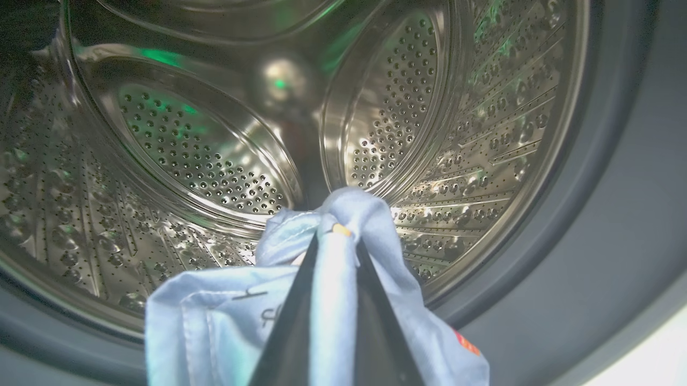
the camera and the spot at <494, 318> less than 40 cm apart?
Yes.
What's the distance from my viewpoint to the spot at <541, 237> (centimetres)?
~14.3 cm.
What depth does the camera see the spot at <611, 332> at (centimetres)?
~10.1 cm.
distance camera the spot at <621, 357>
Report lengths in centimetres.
~9.6 cm.
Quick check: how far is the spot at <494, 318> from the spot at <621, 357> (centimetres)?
~6.2 cm.
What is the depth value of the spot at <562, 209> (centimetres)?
~13.3 cm.
